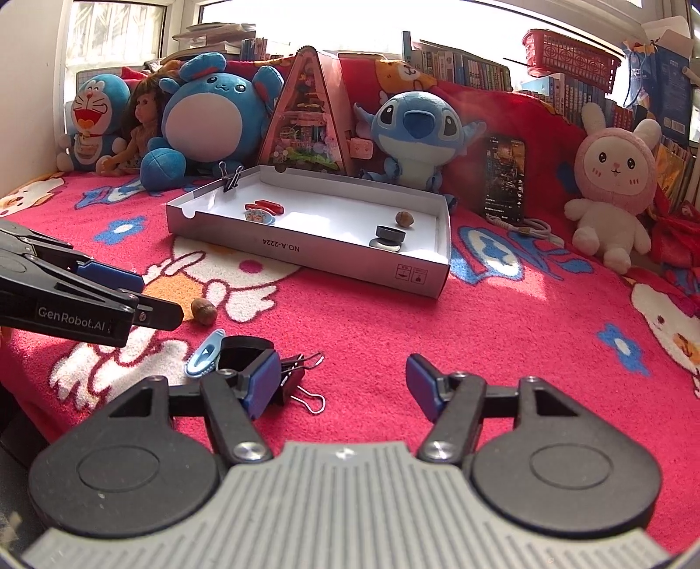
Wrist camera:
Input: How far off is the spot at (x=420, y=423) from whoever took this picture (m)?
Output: 0.175 m
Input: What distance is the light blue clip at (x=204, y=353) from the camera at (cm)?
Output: 18.6 cm
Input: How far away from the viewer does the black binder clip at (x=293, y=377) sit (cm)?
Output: 18.0 cm
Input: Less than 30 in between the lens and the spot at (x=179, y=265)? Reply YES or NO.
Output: YES
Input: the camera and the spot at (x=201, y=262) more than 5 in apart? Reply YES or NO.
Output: YES
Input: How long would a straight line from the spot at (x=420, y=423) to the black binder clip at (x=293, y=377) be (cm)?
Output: 7.9 cm
